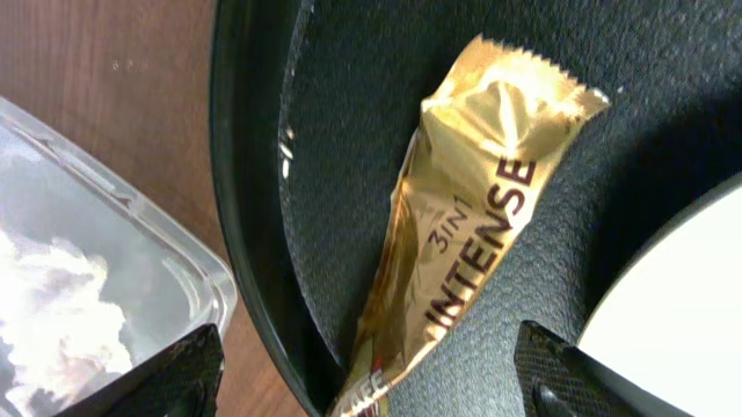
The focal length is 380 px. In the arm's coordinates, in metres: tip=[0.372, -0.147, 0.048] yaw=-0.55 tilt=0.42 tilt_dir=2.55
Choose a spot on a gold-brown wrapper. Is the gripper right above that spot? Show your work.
Gold-brown wrapper: pixel (508, 109)
Going straight down, the gripper lands at: (403, 287)
Error right in the image ≈ 0.022 m
Error up in the image ≈ 0.054 m
Image right, in the arm's axes = (cos(yaw), sin(yaw)) = (cos(-0.55), sin(-0.55)) = (0.853, -0.523)
Image up, in the arm's axes = (-sin(yaw), cos(yaw)) = (0.523, 0.853)
Move = error right · image right + error up · image up = 0.022 · (0.853, -0.523) + 0.054 · (0.523, 0.853) = (0.047, 0.035) m
Target = tip + move = (0.372, -0.147) + (0.047, 0.035) = (0.419, -0.112) m
Length of the move = √(0.047² + 0.035²) = 0.059 m
Lined up (within 0.02 m)? 0.059 ≥ 0.02, so no
